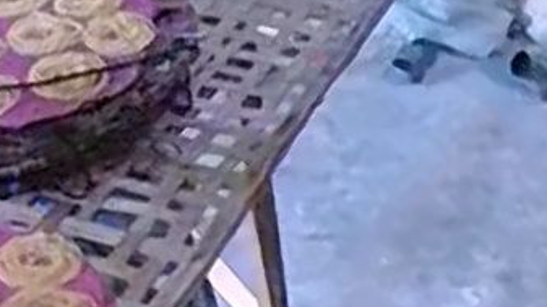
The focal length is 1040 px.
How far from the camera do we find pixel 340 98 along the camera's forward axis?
2.899m

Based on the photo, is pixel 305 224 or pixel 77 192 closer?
pixel 77 192

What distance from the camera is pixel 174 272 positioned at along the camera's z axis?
83.9 centimetres

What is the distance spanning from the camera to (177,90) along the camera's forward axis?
103.4cm

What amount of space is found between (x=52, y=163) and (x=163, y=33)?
0.195 m

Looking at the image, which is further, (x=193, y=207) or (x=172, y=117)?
(x=172, y=117)

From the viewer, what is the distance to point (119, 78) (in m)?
0.981

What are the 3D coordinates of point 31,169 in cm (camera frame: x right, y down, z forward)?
(-22.1, 1.5, 94.0)

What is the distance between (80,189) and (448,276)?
4.996ft

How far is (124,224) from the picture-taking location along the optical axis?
2.994ft

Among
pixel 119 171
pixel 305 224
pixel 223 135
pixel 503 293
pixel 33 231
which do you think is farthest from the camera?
pixel 305 224

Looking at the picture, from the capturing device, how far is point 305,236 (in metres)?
2.528

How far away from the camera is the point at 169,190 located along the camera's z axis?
94.6 centimetres

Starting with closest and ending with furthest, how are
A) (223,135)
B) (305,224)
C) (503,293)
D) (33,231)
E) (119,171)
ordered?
1. (33,231)
2. (119,171)
3. (223,135)
4. (503,293)
5. (305,224)

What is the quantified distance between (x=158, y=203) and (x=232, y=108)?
197 millimetres

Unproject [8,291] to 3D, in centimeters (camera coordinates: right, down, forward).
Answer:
(-20.8, 10.9, 80.6)

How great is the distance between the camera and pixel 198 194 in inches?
36.92

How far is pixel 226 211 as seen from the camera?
35.66 inches

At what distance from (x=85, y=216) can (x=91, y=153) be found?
3.26 inches

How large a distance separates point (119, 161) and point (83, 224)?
8.7cm

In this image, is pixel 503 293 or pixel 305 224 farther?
pixel 305 224

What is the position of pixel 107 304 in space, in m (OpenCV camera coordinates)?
(-0.128, 0.117, 0.797)

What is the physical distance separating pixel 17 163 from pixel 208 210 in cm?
18.2
